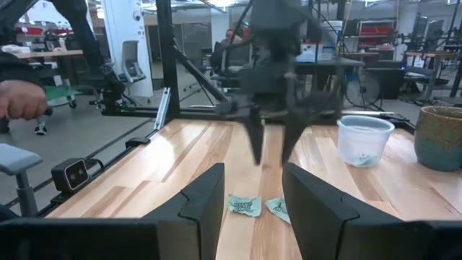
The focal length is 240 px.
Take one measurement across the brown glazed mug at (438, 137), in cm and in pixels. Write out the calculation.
Real size ≈ 13.7 cm
Endpoints: (438, 106), (438, 170)
Apparent size = 170 - 106 = 64 px
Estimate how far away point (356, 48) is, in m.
3.663
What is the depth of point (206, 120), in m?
0.795
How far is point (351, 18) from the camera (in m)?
3.568
